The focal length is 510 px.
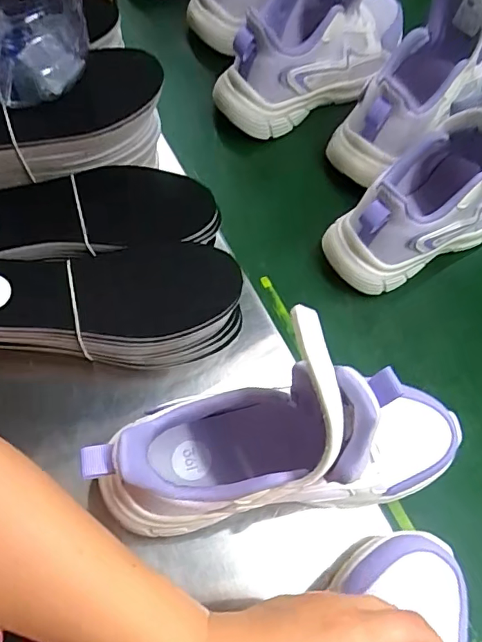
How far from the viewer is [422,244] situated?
0.430 m

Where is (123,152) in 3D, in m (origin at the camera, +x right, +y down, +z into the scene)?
(-0.091, -0.130, 0.406)

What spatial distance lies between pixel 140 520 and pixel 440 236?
12.94 inches

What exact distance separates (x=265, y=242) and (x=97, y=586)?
36.4 cm

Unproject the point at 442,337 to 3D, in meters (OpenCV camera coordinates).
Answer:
(0.188, 0.016, 0.474)

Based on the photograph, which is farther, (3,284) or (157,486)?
(3,284)

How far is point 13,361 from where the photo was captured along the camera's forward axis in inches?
15.55

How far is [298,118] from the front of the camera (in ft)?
1.747

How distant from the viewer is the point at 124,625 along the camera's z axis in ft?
0.665

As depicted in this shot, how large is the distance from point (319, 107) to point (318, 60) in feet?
0.209

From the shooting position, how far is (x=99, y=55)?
16.05 inches

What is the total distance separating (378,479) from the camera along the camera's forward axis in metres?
0.314

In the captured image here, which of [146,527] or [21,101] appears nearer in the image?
[146,527]

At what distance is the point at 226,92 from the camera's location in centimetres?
50.6

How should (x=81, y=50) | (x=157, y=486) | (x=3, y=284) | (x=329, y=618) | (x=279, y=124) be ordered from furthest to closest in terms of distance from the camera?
1. (x=279, y=124)
2. (x=81, y=50)
3. (x=3, y=284)
4. (x=157, y=486)
5. (x=329, y=618)

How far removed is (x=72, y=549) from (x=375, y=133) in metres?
0.415

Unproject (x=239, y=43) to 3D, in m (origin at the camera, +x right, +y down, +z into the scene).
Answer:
(-0.001, -0.235, 0.454)

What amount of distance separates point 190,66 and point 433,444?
438 millimetres

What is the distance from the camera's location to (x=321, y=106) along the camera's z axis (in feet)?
1.804

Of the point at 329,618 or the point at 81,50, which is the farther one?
the point at 81,50

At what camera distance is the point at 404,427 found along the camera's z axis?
33.5 centimetres

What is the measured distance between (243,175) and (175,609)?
0.426 meters

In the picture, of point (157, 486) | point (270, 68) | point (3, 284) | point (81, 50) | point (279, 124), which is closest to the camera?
point (157, 486)
